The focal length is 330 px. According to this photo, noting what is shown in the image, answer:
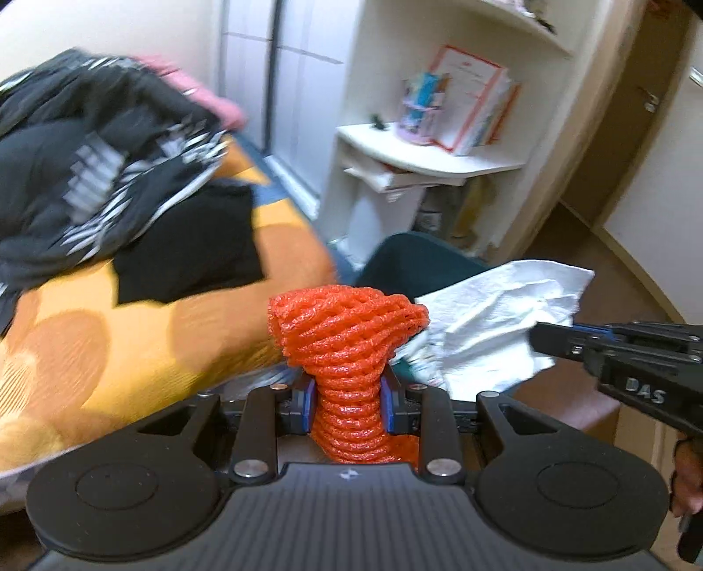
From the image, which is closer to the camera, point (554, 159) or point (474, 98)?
point (474, 98)

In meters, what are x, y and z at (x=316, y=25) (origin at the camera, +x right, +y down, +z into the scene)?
(-0.096, -0.767, 0.712)

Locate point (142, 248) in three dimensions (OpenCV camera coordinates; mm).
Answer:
(-299, -65, 407)

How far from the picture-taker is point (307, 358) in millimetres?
126

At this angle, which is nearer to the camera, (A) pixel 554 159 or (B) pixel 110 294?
(B) pixel 110 294

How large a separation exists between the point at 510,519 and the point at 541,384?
105.6 cm

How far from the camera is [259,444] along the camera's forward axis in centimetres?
7.0

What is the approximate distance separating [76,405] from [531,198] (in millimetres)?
1235

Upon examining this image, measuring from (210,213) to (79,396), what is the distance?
12.09 inches

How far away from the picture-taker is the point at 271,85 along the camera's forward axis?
1.00m

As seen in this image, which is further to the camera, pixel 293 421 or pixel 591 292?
pixel 591 292

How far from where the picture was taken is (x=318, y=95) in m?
0.84

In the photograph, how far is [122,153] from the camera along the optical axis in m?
0.40

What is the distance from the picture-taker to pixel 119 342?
1.108 ft

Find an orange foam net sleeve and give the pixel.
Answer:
(349, 347)

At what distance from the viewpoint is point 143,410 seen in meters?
0.33

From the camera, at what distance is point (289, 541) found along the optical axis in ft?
0.13

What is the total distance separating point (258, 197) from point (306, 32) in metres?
0.65

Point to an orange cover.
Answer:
(132, 352)
